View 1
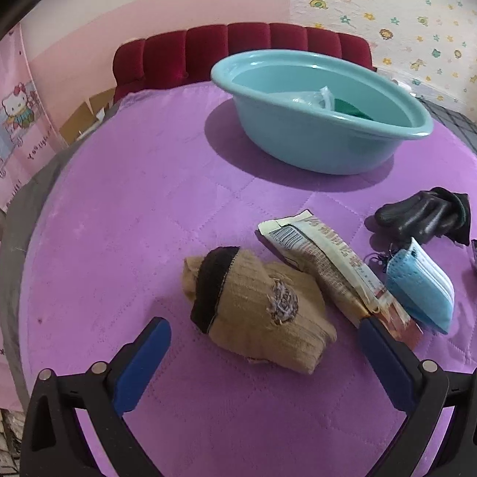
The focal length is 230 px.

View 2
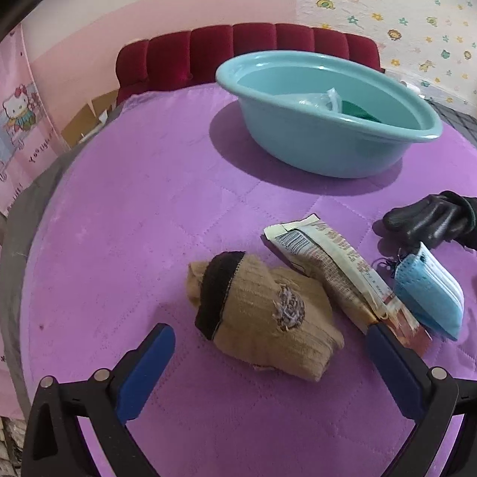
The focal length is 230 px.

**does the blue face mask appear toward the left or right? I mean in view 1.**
right

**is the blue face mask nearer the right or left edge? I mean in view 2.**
right

